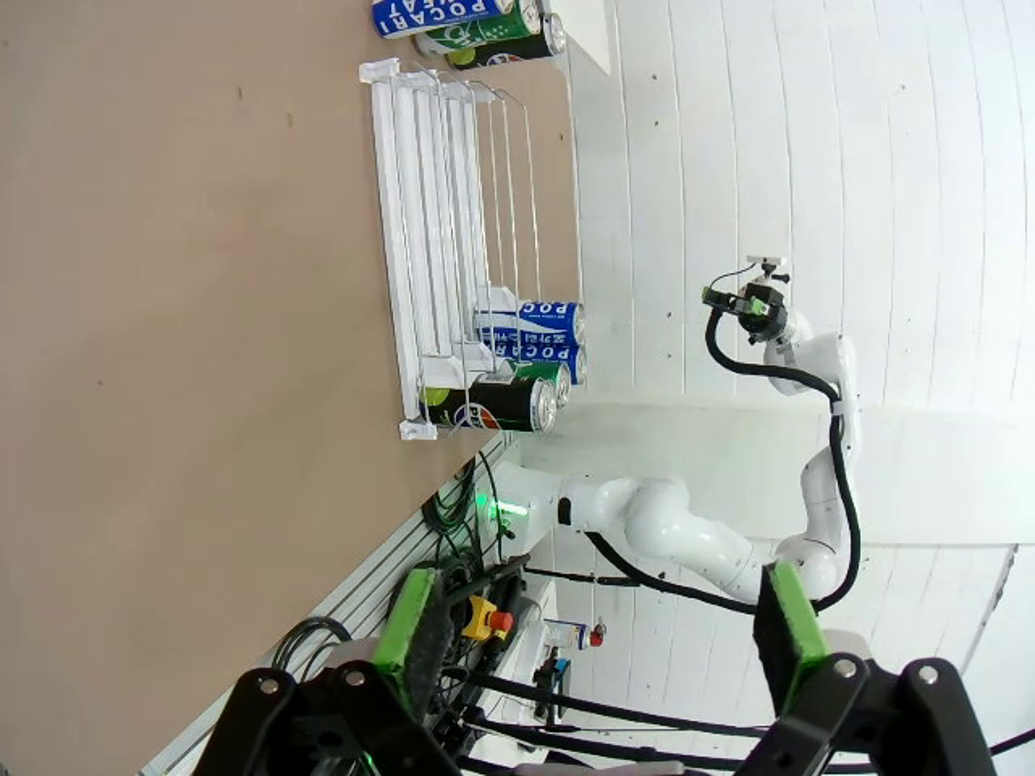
[request] how far is the blue can near 547,322 from the white rack near 426,109 in real life
No need to be exact.
[reply] around 288 mm
[request] Give the true size of the black can near 511,403 along its longest axis. No need to be exact.
[reply] around 133 mm
[request] From this photo, how wide is the blue can near 547,322? No need to be exact.
[reply] around 52 mm
[request] Is the black can near 511,403's width under 77 mm? (yes/no)
[reply] yes
[request] Compute the real length of the blue can near 547,322. No need to be exact.
[reply] around 131 mm
[request] Looking at this photo, is the black can near 511,403 or the blue can near 547,322 farther from where the picture was taken?
[reply] the blue can
